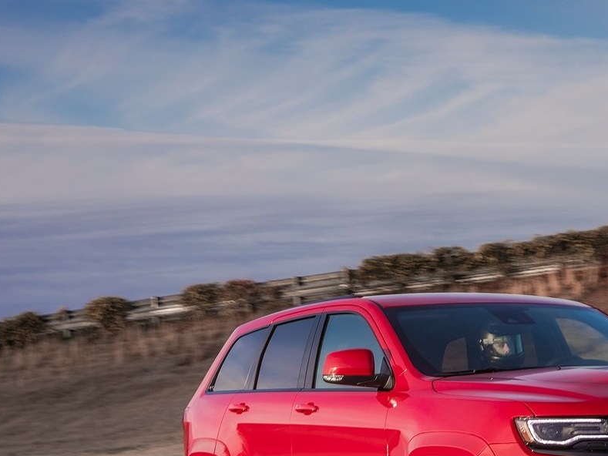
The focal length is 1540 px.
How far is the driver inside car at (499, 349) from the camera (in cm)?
776.2
